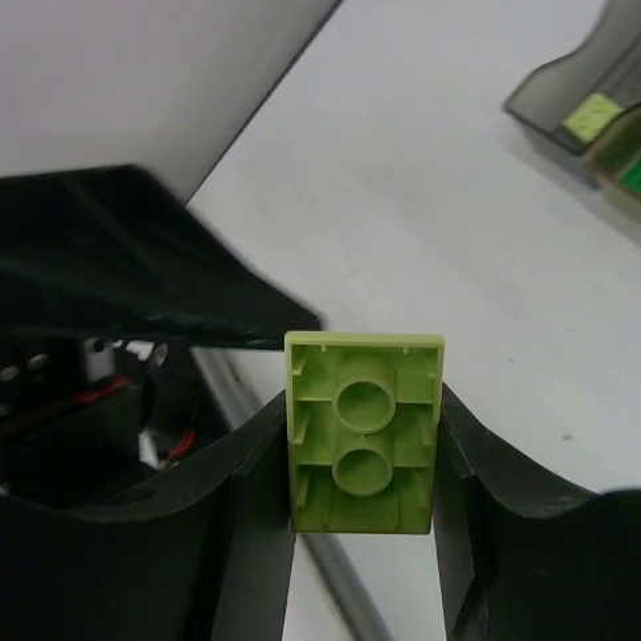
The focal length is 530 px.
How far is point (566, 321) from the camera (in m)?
0.395
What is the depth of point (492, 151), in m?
0.462
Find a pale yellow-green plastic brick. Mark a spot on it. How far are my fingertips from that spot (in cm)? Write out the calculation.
Where the fingertips would meet: pixel (367, 392), depth ≈ 14.9 cm
Pale yellow-green plastic brick: pixel (594, 114), depth ≈ 39.6 cm
Ahead = object depth − fingertip depth = 39.6 − 14.9 = 24.7 cm
Right of the fingertips ≈ 16.3 cm
Down from the fingertips ≈ -17.8 cm
Straight-line distance = √(ahead² + right² + down²) = √(24.7² + 16.3² + (-17.8)²) = 34.5 cm
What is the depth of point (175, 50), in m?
0.642
